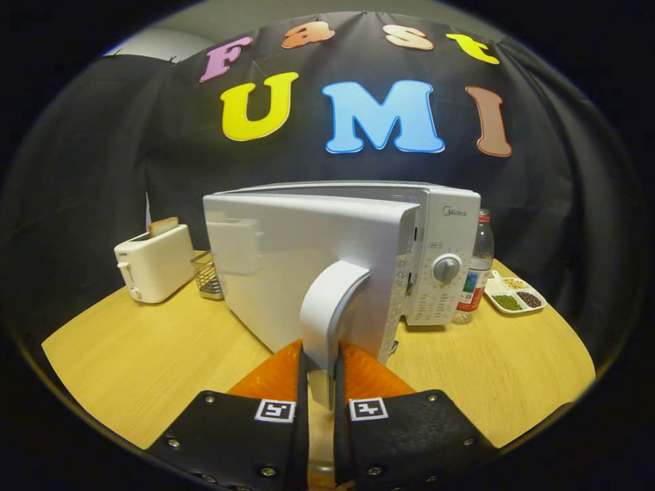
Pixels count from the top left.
Operator: Distance of the white microwave at [425, 239] relative to the wooden desk at [152, 354]?
Robot: approximately 47.5 centimeters
Operator: depth from camera for the white toaster at [154, 262]
Robot: approximately 39.0 centimeters
Operator: Check if the round grey dial at [446, 269] is closer to camera than the curved white door handle at [329, 307].
Robot: nope
